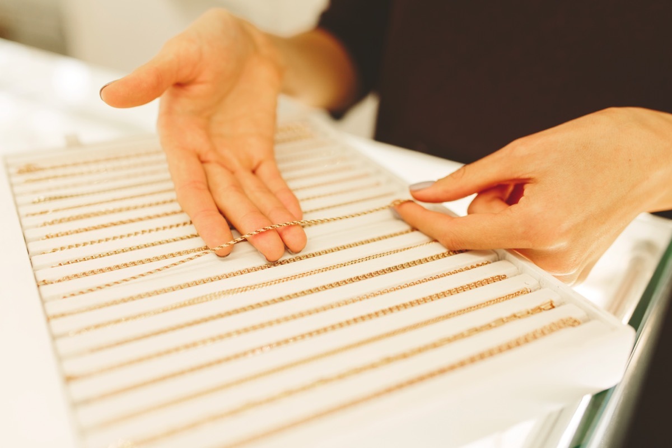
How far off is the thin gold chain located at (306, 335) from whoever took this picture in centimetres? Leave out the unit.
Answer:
29.5
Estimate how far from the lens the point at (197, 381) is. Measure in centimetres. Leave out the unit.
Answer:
27.4
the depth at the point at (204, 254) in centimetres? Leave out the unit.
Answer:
33.9
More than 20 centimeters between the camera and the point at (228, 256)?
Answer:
yes
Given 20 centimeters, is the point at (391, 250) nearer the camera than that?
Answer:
no
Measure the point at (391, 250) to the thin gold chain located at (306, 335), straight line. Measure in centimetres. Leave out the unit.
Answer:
7.6
